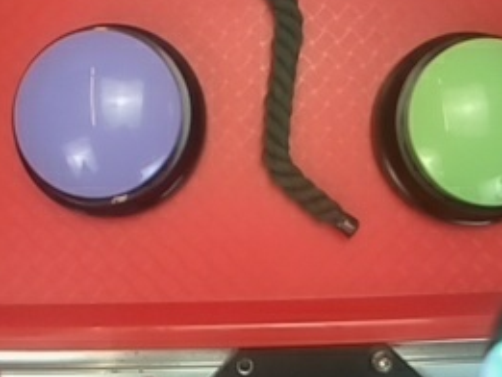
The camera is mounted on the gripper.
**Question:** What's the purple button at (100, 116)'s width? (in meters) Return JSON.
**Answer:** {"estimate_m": 0.081}

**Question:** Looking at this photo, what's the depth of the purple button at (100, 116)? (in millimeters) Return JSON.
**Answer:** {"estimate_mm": 265}

